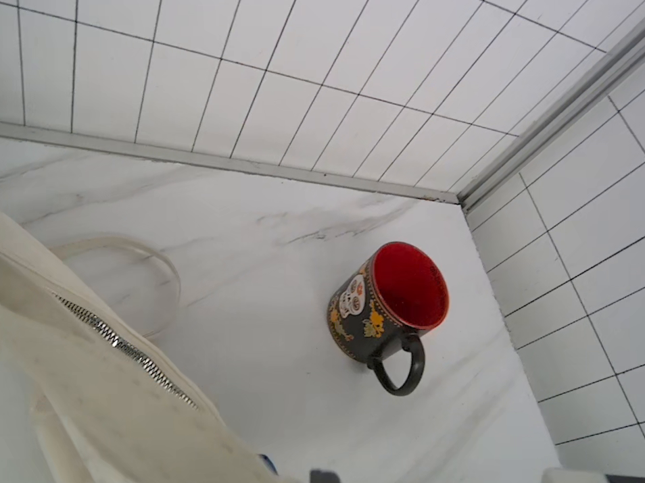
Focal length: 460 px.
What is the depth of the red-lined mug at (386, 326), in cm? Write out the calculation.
Real span ≈ 14.1 cm
Edges: (356, 361), (437, 269)
Span in pixels = √((437 − 356)² + (361 − 269)²) = 123 px
Distance from the camera = focal length × real span ÷ span in pixels = 460 × 14.1 ÷ 123 = 52.7 cm
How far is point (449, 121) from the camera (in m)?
0.675
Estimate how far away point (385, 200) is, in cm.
73.6
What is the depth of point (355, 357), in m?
0.552
